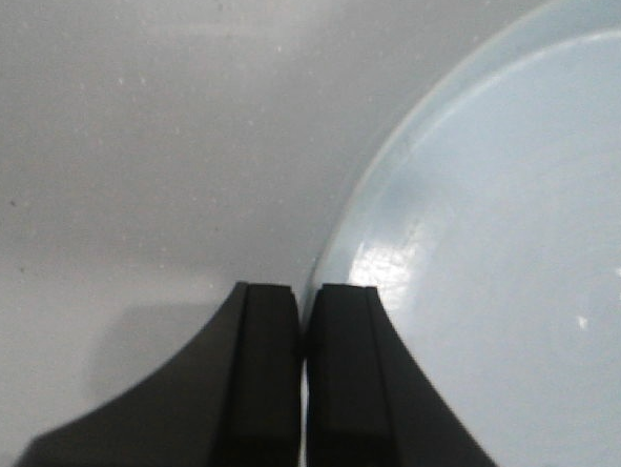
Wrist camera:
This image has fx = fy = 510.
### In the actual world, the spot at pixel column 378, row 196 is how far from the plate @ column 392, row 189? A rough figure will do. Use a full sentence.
The distance from the spot at pixel column 378, row 196 to the plate @ column 392, row 189 is 4 millimetres.

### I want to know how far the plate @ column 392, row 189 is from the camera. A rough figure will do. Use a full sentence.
From the lens, the plate @ column 392, row 189 is about 138 millimetres away.

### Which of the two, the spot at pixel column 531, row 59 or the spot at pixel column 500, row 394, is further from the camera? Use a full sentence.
Depth comparison of the spot at pixel column 531, row 59 and the spot at pixel column 500, row 394: the farther is the spot at pixel column 500, row 394.

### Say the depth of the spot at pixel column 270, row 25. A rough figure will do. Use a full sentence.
The image puts the spot at pixel column 270, row 25 at a depth of 123 millimetres.

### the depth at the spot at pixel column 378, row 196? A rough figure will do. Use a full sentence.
The depth of the spot at pixel column 378, row 196 is 138 millimetres.

